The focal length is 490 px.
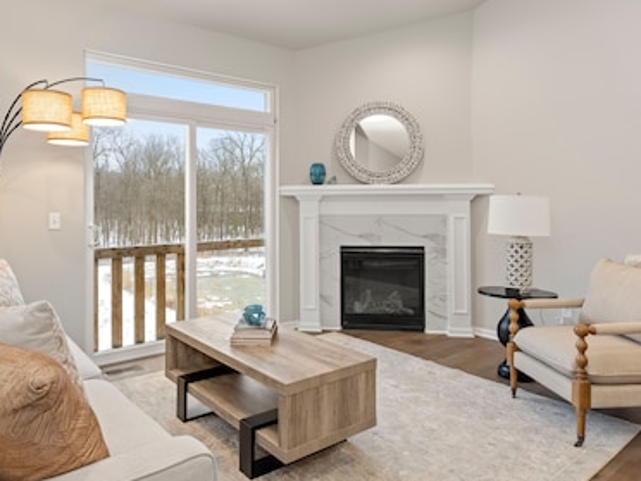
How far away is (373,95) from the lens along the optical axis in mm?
4896

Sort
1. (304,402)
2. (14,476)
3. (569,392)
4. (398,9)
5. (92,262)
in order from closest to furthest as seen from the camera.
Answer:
1. (14,476)
2. (304,402)
3. (569,392)
4. (92,262)
5. (398,9)

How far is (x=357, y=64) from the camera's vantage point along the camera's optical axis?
4.92m

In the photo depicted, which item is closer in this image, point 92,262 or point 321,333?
point 92,262

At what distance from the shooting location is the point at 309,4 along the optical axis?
13.3ft

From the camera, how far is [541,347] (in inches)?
116

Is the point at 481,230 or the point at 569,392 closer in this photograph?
the point at 569,392

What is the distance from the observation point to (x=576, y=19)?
3.98 meters

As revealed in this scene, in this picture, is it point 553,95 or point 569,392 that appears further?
point 553,95

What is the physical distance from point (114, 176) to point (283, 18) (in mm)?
2007

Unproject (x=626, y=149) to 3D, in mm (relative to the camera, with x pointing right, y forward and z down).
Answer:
(2211, 3801, -680)

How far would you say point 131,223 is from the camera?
3888 mm

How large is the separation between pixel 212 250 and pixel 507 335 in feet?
8.19

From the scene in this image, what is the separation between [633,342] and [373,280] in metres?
2.45

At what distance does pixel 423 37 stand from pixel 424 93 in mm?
539

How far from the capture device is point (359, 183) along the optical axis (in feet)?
16.4

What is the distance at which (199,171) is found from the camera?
4.27 metres

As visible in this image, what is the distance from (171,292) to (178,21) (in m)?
2.32

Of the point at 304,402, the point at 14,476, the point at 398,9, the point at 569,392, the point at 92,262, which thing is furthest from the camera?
the point at 398,9

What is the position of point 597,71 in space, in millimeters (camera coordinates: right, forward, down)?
(2081, 3900, -1296)

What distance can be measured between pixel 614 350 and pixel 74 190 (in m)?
3.52

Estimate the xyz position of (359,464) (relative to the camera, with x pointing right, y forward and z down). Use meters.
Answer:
(0.17, 2.40, 1.05)

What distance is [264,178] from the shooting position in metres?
4.86
